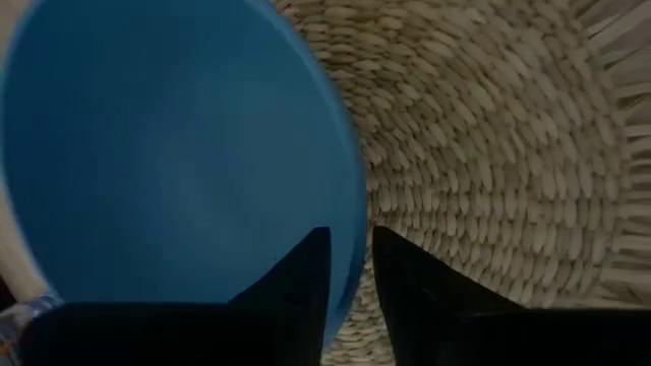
From the camera, how far is the spot at <59, 150> (cm)?
13.9 cm
Say the depth of the spot at <375, 86>. Give it in cm.
14.9 cm
Is distance camera to the spot at <470, 224> smaller than 30 cm? (yes/no)
yes
Please tell me the depth of the spot at <172, 170> as seen from the camera. Give it in cm.
16.6 cm
What's the distance from my viewpoint to the spot at <597, 26> (cm)?
11.9 cm
